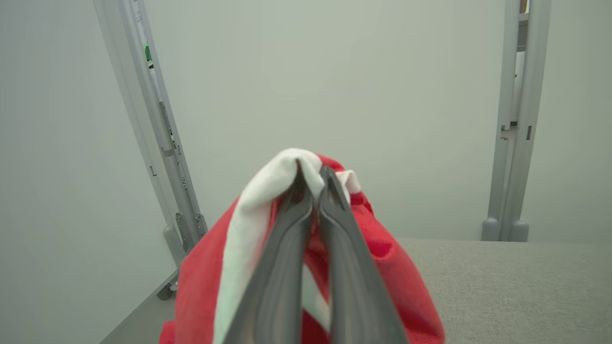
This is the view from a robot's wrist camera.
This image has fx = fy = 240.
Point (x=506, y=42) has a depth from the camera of 51.3 cm.
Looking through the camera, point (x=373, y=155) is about 69.3 cm away.
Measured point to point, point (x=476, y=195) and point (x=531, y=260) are 33.2 cm apart.
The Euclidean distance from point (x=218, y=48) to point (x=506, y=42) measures 73.8 cm.
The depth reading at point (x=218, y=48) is 69.4 cm.
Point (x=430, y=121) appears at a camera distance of 61.9 cm.
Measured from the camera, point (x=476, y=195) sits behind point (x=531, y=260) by 29.9 cm.
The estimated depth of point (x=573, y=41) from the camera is 46.8 cm.
